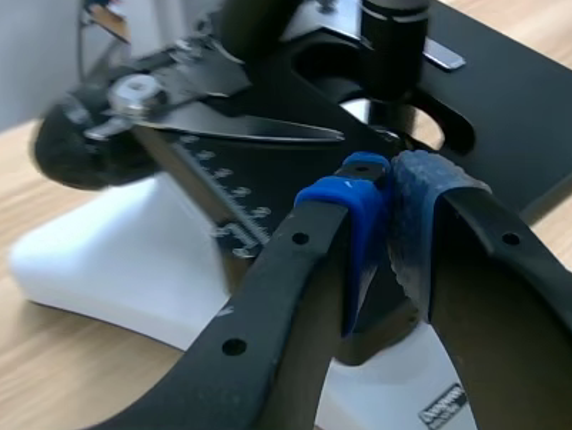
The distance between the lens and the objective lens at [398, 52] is 169 mm.
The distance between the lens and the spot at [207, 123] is 182 mm.
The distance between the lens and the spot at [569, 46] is 538 mm.
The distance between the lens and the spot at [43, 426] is 315 mm.
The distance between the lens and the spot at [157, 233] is 316 mm.
